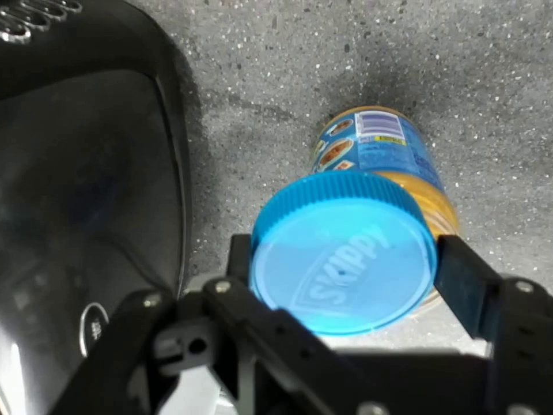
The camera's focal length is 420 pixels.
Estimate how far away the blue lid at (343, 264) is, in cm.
17.1
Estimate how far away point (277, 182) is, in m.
0.313
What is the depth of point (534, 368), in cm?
8.2
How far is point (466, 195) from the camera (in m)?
0.301
